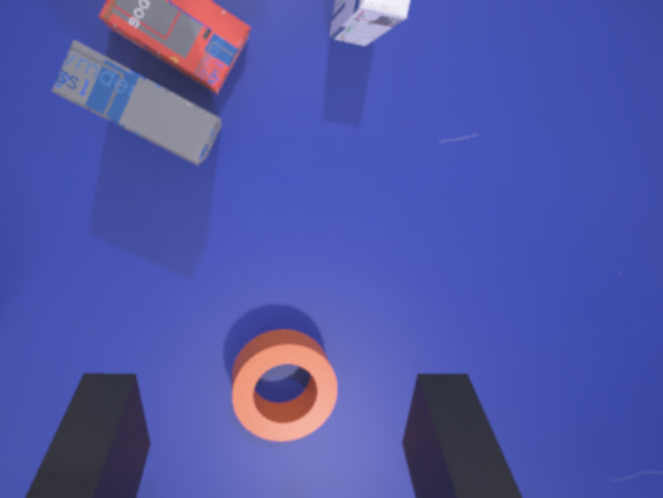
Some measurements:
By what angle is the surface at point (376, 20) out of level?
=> About 90 deg.
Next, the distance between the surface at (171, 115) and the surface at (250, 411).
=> About 6 inches.
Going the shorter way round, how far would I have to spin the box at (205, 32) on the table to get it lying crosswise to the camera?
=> About 32 deg.
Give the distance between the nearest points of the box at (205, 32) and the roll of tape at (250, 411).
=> About 5 inches.
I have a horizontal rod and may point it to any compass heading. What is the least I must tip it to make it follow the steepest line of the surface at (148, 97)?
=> About 0 deg.
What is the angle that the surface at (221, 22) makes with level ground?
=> About 0 deg.
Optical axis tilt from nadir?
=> About 18 deg.
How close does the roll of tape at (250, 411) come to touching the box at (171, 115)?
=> About 4 inches.
